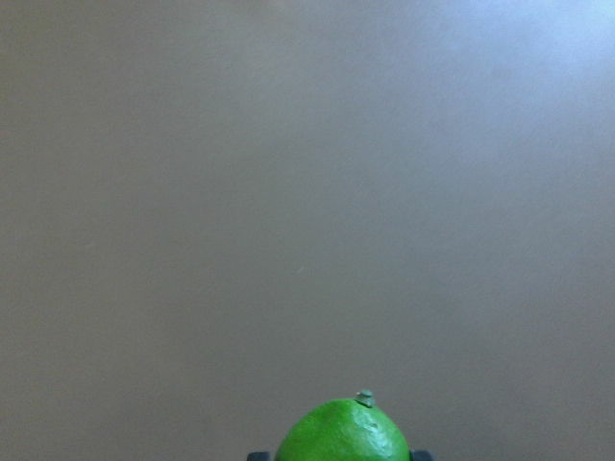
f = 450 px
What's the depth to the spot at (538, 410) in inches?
11.1 inches
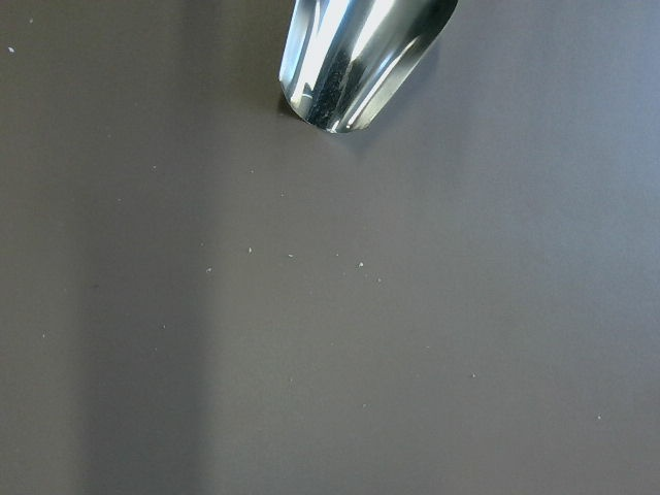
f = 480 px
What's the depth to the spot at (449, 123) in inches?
13.6 inches
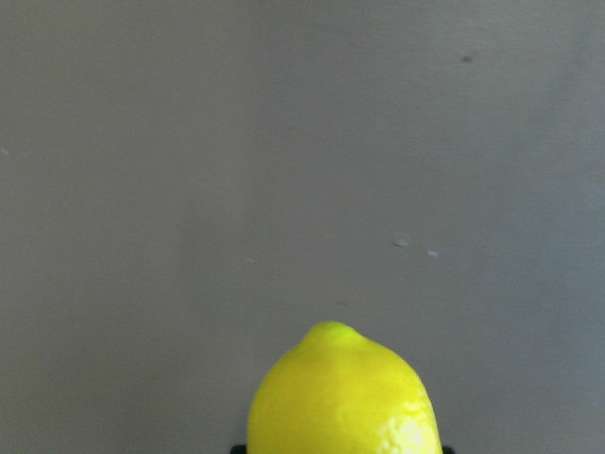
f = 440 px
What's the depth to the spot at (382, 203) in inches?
8.3 inches
